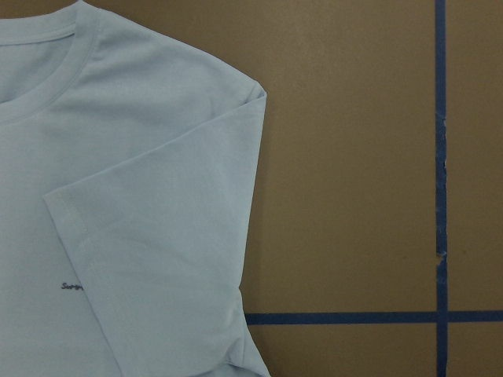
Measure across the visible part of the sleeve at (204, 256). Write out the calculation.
Real size ≈ 18.2 cm
Edges: (154, 148), (246, 345)
Size in the image = √((246 − 154)² + (345 − 148)²) = 217 px
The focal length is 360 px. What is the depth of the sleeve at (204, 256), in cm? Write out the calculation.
Depth = focal length × real size ÷ size in the image = 360 × 18.2 ÷ 217 = 30.2 cm
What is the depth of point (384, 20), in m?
0.329
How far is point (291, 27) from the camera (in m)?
0.322
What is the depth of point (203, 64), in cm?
31.5
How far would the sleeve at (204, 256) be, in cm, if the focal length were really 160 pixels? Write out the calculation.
Depth = focal length × real size ÷ size in the image = 160 × 18.2 ÷ 217 = 13.4 cm
